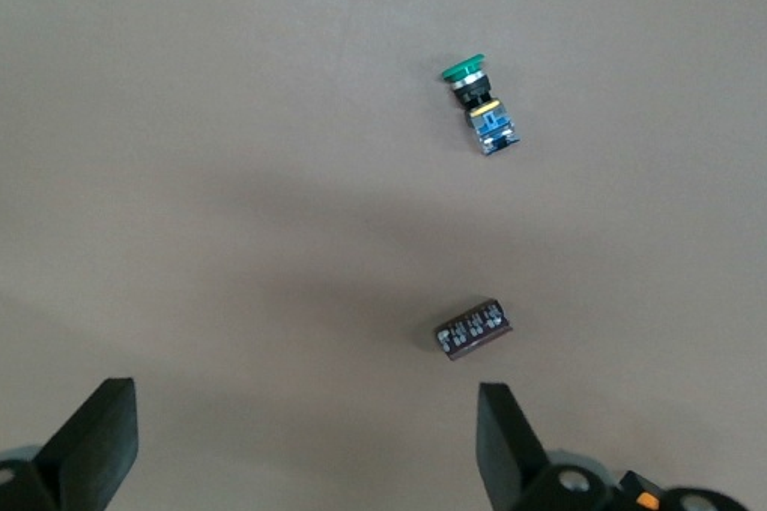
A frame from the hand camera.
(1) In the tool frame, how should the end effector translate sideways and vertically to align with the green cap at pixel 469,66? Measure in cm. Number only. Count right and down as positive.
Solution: 11, -12
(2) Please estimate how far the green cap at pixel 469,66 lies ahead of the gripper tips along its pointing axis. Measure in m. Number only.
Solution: 0.32
